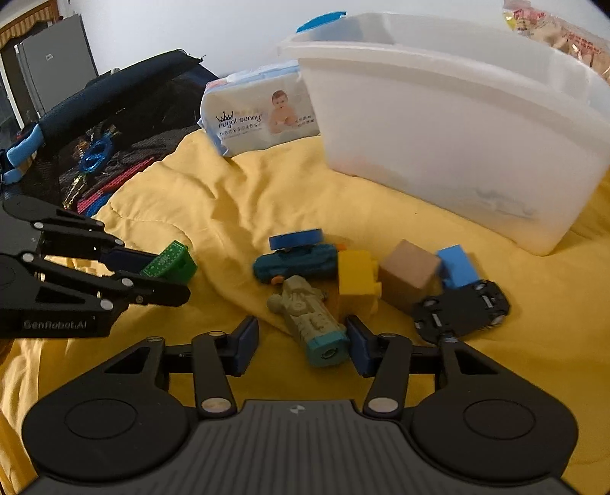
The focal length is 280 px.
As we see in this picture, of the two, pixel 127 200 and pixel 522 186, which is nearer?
pixel 522 186

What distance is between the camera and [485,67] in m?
0.102

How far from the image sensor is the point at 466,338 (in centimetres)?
14.2

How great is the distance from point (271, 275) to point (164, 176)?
8.75 inches

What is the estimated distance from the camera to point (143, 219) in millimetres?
269

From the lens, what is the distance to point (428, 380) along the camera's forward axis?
126mm

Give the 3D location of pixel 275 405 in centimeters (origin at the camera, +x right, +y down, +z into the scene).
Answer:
(-0.6, 3.3, 5.7)

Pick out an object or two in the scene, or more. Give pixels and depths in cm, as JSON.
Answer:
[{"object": "yellow brick", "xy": [357, 273], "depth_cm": 15.7}, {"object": "tan cube", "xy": [409, 274], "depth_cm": 15.5}]

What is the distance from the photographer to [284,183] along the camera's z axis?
270 millimetres

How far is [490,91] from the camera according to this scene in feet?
0.378

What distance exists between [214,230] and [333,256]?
110 millimetres

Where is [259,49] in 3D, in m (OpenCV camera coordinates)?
(-0.144, -0.668, 0.739)

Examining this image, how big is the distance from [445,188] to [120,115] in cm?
99.2

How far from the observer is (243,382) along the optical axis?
148 mm

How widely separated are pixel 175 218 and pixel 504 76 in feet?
0.935

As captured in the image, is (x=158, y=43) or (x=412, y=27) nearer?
(x=412, y=27)

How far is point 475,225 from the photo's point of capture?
8.13 inches

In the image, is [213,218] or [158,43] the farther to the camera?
[158,43]
